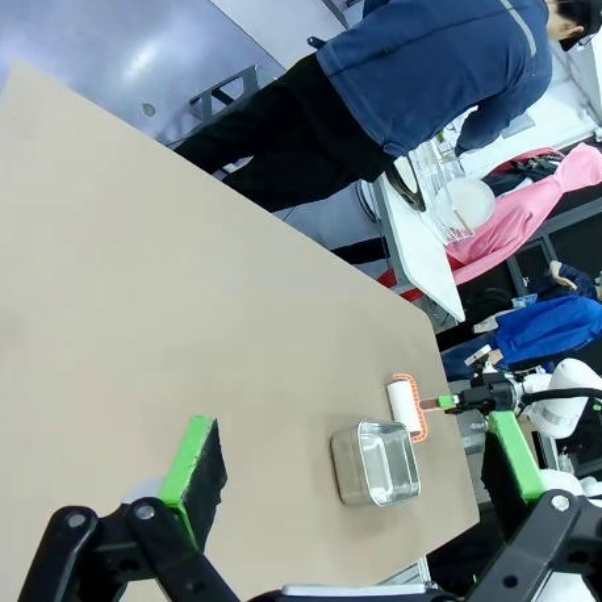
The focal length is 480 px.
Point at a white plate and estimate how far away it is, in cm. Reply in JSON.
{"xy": [472, 197], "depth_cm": 191.0}
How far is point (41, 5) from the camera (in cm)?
127.4
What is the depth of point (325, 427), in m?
0.669
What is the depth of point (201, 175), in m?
0.628
